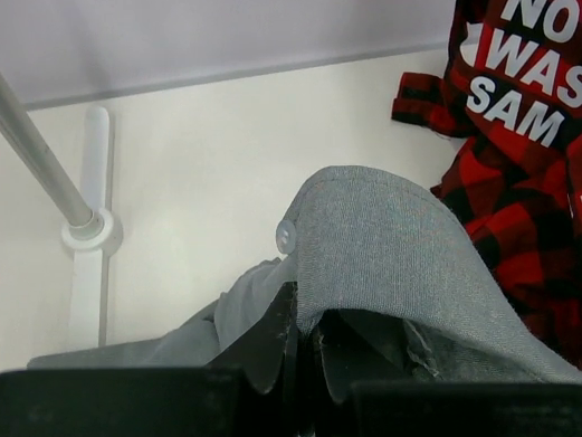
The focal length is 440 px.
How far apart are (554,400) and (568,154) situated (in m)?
0.417

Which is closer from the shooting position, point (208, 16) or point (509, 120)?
point (509, 120)

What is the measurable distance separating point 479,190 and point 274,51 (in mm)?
361

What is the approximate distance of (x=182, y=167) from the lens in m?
0.547

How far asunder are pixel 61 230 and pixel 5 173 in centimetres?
15.3

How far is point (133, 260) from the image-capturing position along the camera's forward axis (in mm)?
476

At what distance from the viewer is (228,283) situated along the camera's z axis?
0.458m

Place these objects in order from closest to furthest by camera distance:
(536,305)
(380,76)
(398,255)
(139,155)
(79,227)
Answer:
(398,255) → (536,305) → (79,227) → (139,155) → (380,76)

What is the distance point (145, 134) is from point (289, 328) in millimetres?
530

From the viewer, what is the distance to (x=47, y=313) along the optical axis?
0.443m

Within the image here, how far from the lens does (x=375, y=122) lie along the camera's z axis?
57.9cm

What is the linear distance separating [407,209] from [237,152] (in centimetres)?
45.1

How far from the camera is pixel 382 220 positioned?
119 mm

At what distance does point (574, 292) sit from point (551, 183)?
11.4 centimetres

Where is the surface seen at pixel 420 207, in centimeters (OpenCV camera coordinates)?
(3.8, -0.3, 12.8)

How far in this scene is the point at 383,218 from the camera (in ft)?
0.392

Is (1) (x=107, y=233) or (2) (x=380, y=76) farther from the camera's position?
(2) (x=380, y=76)

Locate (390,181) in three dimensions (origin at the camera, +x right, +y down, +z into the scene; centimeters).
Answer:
(2.9, -1.1, 12.9)

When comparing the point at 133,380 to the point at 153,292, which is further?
the point at 153,292

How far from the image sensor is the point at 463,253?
12.7cm

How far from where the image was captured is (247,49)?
2.089ft

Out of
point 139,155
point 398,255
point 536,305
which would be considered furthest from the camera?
point 139,155

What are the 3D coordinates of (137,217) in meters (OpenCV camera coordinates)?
(-0.176, -0.001, 0.507)
